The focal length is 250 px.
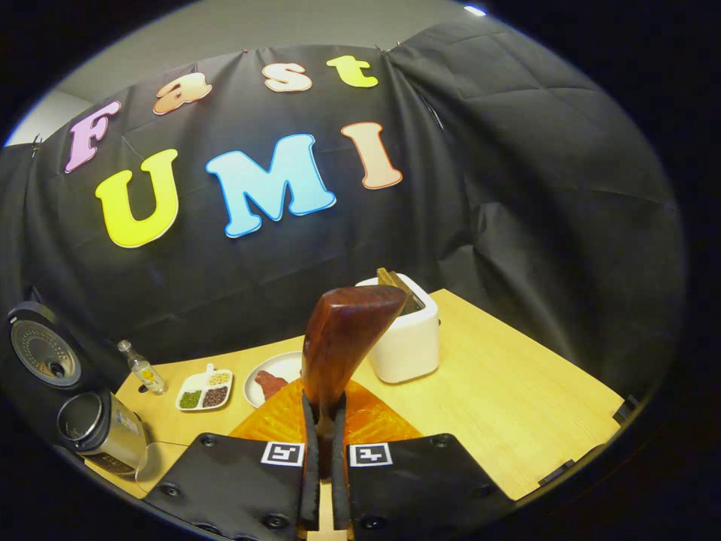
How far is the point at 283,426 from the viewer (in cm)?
7.6

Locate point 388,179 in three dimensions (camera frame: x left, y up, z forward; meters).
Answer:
(-0.107, 0.359, 0.794)

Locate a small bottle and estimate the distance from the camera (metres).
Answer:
(143, 368), 0.369 metres

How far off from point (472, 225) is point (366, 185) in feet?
1.452

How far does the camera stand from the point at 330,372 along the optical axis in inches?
3.51

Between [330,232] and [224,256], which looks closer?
[224,256]

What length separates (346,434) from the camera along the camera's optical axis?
7.4cm

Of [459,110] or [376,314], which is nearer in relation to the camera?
[376,314]

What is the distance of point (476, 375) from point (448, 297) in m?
0.350

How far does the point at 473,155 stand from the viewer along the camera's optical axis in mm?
717

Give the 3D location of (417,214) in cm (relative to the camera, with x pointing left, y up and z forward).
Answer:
(-21.7, 23.4, 86.0)

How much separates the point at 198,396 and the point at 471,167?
3.801ft

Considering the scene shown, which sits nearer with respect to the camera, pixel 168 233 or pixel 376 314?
pixel 376 314

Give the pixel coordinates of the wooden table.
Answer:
[505,391]

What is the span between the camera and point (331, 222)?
0.752 meters

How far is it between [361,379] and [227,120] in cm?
92.8

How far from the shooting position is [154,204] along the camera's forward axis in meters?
0.516

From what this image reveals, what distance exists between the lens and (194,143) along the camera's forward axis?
0.533m

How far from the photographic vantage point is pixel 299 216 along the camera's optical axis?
0.712 meters
